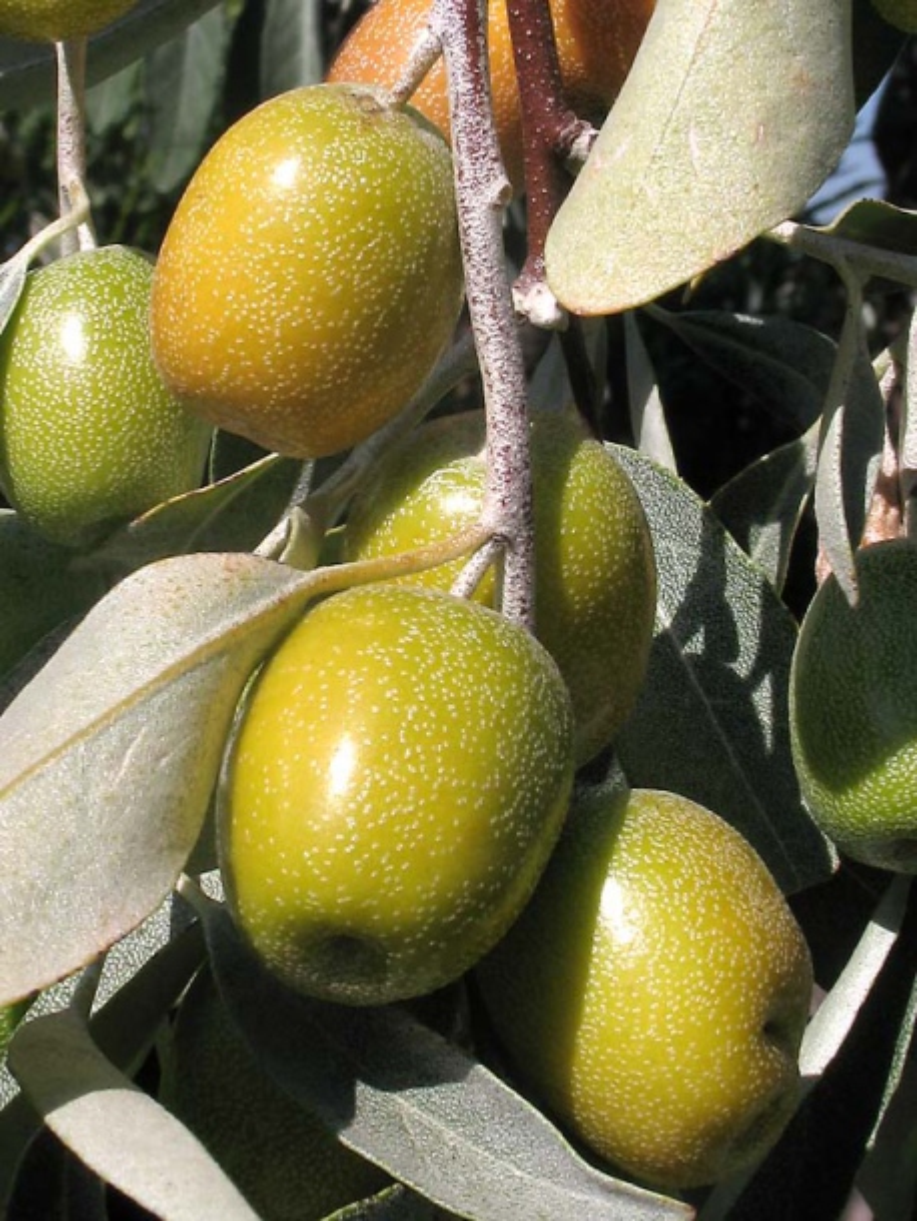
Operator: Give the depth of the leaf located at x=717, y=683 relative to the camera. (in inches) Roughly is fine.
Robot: 5 inches
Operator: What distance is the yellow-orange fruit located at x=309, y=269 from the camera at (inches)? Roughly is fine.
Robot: 4 inches
